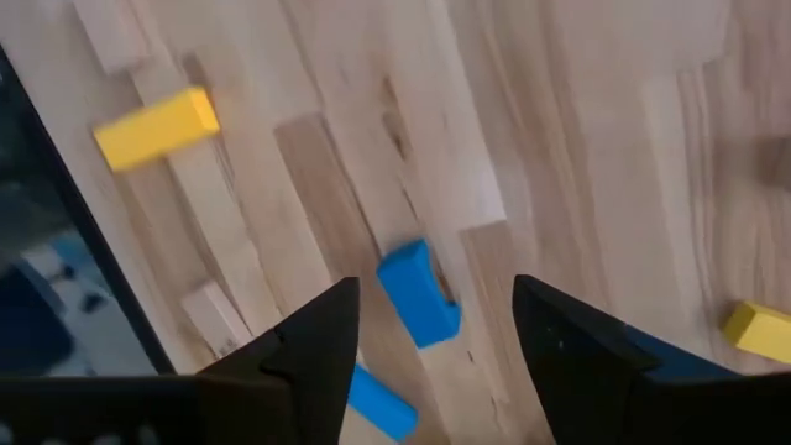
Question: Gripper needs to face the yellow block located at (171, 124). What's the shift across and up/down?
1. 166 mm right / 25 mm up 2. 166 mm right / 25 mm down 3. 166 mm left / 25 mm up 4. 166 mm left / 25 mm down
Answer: 3.

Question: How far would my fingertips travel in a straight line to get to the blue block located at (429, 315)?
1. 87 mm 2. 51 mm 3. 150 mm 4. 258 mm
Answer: 3.

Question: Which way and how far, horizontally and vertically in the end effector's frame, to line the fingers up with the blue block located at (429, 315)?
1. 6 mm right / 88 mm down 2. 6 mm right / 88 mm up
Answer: 1.

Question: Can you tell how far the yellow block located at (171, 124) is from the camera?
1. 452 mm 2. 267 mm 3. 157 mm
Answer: 2.

